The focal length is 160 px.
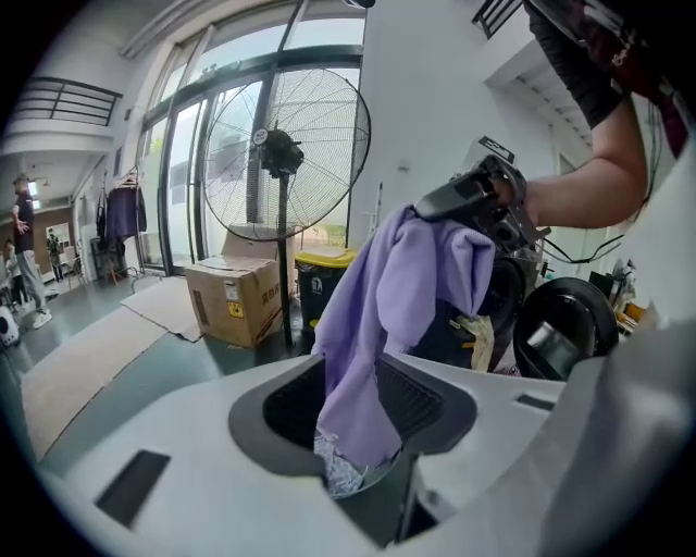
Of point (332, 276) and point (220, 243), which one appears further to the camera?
point (220, 243)

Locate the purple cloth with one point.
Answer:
[397, 288]

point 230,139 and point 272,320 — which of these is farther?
point 230,139

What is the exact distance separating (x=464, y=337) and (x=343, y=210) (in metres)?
1.33

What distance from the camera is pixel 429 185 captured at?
1089mm

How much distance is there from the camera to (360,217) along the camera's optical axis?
117.3cm

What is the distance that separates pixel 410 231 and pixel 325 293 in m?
0.89

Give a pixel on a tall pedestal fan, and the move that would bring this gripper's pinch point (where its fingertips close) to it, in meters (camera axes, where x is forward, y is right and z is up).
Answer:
(285, 141), offset (0.391, -0.255, 0.558)

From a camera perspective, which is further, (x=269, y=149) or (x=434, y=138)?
(x=434, y=138)

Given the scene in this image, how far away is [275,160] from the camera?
52.7cm

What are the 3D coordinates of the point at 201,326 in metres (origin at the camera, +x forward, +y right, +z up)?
(0.846, -0.992, -0.353)

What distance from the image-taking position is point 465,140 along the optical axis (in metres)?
0.94

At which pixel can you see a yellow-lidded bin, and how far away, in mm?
(320, 271), 892 mm

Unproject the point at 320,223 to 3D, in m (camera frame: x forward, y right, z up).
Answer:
(1.477, -0.280, 0.473)

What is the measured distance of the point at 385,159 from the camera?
40.94 inches

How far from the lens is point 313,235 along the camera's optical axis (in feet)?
4.96

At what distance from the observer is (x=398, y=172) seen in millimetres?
1069

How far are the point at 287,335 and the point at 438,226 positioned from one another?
2.963 ft

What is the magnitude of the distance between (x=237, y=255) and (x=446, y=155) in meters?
1.75

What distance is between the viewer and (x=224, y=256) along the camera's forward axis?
1.02m

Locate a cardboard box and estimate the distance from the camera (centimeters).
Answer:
[227, 300], 74.7 centimeters
